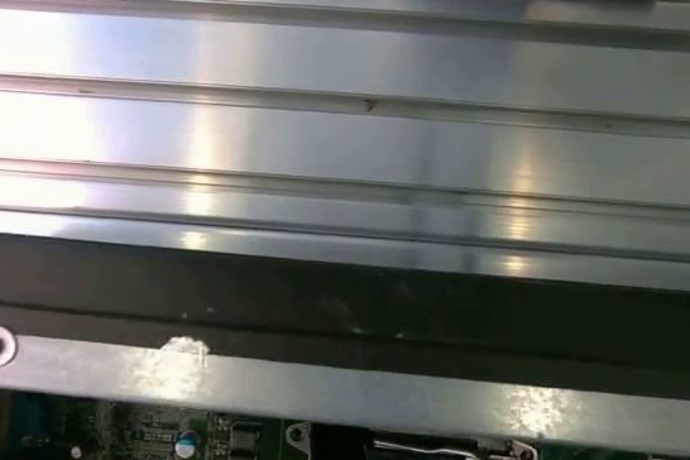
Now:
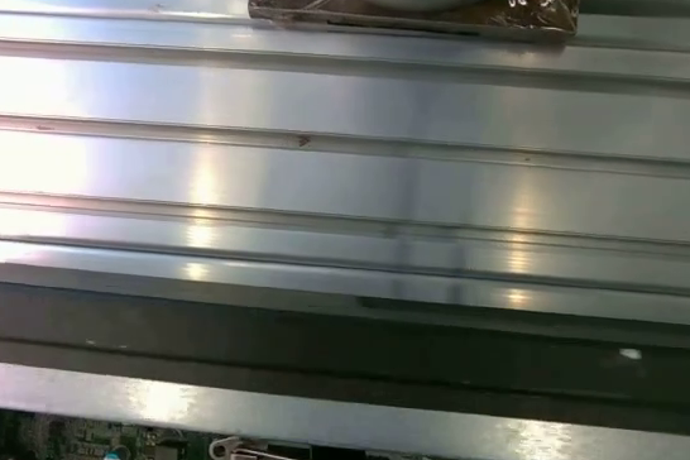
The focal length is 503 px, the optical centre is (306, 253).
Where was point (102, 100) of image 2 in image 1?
[152, 60]
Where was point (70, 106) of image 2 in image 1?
[116, 67]
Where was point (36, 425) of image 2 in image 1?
[97, 410]
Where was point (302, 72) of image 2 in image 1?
[370, 30]
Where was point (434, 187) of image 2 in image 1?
[511, 156]
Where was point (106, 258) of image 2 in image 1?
[160, 232]
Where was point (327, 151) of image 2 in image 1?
[397, 116]
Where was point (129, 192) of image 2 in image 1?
[183, 161]
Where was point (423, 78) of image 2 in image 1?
[502, 38]
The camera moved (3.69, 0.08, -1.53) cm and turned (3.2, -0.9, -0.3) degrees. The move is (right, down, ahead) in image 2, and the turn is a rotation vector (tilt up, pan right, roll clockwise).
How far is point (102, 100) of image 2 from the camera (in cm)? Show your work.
Match in image 1: (152, 60)
Lens distortion: small
With the camera's turn undone = (152, 60) rotated by (-3.2, 0.9, 0.3) degrees = (164, 92)
Parallax in x = 164 - 102 = 62 px
Pixels from centre = 164 - 306 = -142 px
Depth = (focal length * move right - pixels from centre * move ahead) / parallax = (503 * 3.69 - (-142) * (-1.53)) / 62 = (1856.07 - 217.26) / 62 = 1638.81 / 62 = 26.4 cm
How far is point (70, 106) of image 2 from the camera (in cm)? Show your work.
Match in image 1: (116, 67)
Lens distortion: small
With the camera's turn undone = (116, 67) rotated by (-3.2, 0.9, 0.3) degrees = (129, 98)
Parallax in x = 129 - 70 = 59 px
Pixels from centre = 129 - 306 = -177 px
Depth = (focal length * move right - pixels from centre * move ahead) / parallax = (503 * 3.69 - (-177) * (-1.53)) / 59 = (1856.07 - 270.81) / 59 = 1585.26 / 59 = 26.9 cm
